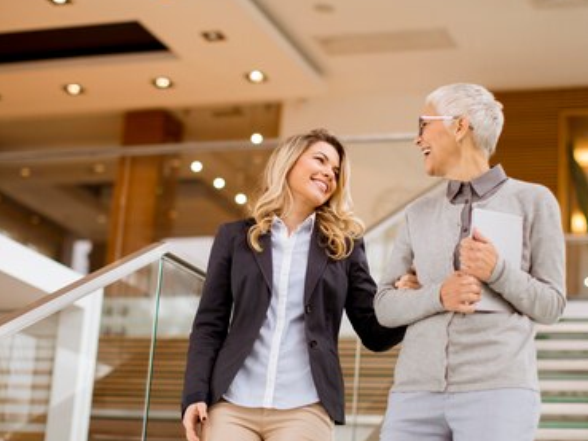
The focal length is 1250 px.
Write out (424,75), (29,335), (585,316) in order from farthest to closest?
(424,75) → (585,316) → (29,335)

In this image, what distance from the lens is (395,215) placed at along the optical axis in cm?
729

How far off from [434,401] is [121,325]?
2817 millimetres

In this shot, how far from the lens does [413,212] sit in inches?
131

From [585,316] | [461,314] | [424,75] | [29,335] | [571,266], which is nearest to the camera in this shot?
[461,314]

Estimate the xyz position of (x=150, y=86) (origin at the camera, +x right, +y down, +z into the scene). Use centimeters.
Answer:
(-133, -124, 1164)

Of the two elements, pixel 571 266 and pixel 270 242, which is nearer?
pixel 270 242

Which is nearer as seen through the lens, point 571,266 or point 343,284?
point 343,284

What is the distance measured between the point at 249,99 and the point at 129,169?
2.64 m

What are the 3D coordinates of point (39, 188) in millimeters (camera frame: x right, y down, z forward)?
(-2316, -290, 11403)

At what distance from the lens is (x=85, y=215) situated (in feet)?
38.1

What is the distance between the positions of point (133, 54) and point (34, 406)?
229 inches

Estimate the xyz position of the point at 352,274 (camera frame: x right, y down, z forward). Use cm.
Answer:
(17, 15, 353)

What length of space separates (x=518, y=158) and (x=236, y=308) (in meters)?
8.54

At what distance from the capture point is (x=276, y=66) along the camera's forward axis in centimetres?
1097

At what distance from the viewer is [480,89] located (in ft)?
10.6

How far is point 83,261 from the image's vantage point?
12222 mm

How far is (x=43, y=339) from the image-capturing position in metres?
5.29

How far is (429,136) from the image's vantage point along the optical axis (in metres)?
3.22

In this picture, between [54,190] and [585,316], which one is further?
[54,190]

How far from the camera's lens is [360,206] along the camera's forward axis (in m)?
8.34

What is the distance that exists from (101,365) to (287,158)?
2.06m

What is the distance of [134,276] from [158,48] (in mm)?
6465
